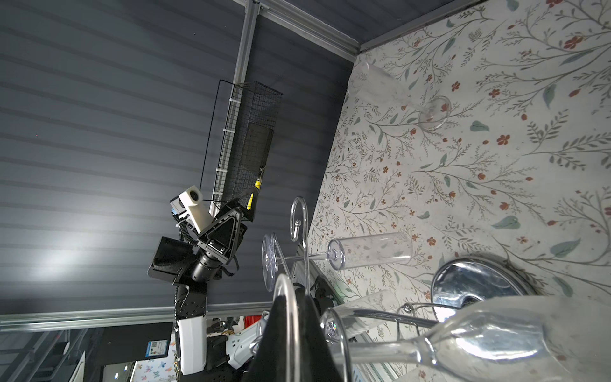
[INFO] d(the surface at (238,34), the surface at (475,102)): 0.64 m.
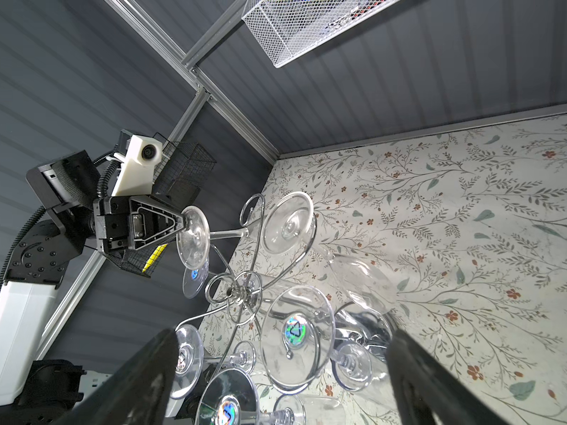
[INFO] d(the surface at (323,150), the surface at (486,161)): 0.48 m.
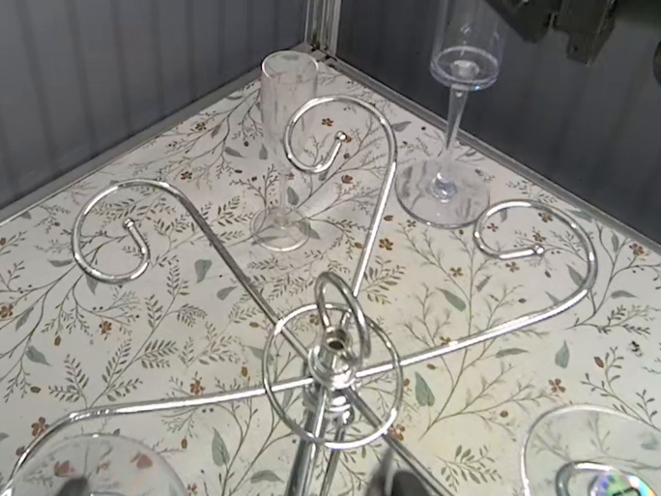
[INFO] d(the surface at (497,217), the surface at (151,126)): 0.46 m.
